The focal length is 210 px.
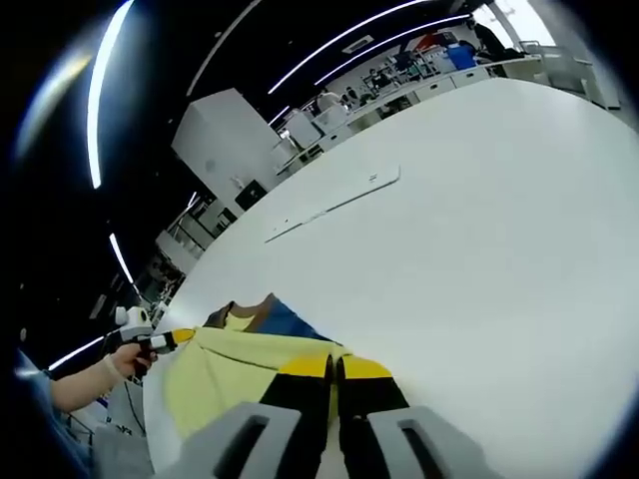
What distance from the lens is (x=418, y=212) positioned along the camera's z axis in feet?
0.565

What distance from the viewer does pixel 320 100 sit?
3.230 m

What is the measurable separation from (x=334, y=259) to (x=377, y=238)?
4.9cm

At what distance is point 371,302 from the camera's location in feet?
0.466

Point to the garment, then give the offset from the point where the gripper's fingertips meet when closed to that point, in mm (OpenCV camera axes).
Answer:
(245, 361), offset (-94, 46, 44)

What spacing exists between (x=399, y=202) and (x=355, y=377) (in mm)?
174

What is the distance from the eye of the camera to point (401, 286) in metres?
0.134

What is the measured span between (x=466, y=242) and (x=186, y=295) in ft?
3.243

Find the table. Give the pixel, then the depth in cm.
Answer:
[499,230], 10.4 cm

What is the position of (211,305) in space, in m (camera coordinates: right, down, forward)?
(-0.259, 0.108, 0.391)

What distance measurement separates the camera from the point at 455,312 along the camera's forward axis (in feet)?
0.313

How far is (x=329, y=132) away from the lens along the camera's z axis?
191.6 centimetres

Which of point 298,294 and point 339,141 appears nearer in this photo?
point 298,294

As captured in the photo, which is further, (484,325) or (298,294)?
(298,294)

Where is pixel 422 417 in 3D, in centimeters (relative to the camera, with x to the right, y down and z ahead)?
(3.0, 5.3, 4.9)

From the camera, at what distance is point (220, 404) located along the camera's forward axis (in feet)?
0.476

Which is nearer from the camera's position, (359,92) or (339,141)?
(339,141)

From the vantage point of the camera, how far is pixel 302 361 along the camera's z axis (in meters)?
0.093

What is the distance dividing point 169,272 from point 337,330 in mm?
6063
